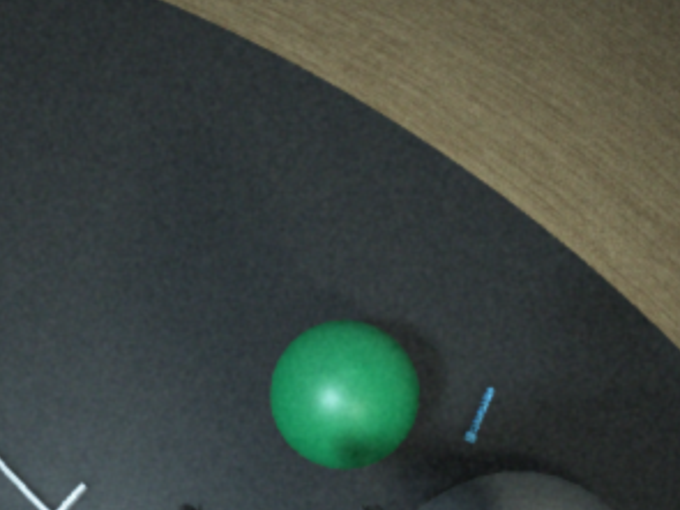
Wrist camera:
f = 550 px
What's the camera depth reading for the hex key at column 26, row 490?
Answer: ~21.7cm
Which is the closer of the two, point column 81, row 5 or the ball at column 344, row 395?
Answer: The ball at column 344, row 395
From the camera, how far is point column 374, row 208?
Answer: ~34.6cm
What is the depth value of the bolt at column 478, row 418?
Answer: ~27.3cm
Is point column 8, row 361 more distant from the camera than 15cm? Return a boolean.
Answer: True
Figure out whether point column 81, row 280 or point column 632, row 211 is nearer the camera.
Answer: Point column 81, row 280
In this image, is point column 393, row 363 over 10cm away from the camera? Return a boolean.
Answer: True
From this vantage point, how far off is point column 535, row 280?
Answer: ~33.5cm
